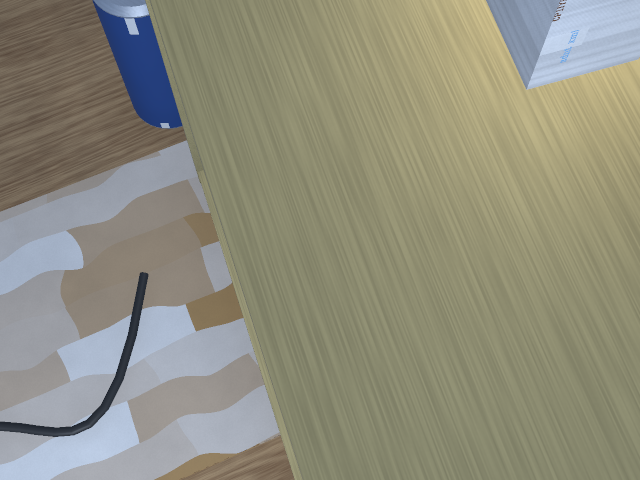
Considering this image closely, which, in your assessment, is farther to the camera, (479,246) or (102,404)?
(102,404)

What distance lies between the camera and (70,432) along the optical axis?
54.1cm

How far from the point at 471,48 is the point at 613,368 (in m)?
0.11

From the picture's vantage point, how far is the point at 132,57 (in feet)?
1.78

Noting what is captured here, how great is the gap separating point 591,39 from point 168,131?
396 millimetres

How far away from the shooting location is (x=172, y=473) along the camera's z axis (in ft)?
1.76

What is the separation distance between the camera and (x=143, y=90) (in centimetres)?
57.8

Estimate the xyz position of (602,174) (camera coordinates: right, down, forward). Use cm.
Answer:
(8.8, -2.0, 28.3)

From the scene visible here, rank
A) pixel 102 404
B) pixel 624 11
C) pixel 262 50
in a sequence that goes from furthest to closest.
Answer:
pixel 102 404 > pixel 262 50 > pixel 624 11

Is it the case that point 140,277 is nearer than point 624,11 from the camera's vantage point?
No

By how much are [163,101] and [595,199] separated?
36.8 centimetres

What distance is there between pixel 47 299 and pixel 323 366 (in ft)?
1.19

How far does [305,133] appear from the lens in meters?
0.29

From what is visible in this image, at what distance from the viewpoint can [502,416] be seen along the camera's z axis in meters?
0.26

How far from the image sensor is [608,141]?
11.33 inches

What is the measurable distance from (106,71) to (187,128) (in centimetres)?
13.7

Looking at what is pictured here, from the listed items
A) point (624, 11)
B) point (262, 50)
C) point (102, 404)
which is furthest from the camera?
point (102, 404)

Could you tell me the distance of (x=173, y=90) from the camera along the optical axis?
0.50m

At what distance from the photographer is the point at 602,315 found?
0.873 ft

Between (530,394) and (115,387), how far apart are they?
34.9cm

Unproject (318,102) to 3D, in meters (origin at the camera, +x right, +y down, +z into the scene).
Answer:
(0.000, -0.044, 0.294)

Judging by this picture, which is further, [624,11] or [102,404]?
[102,404]

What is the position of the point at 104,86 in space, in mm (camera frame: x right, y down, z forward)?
(-152, -108, 639)
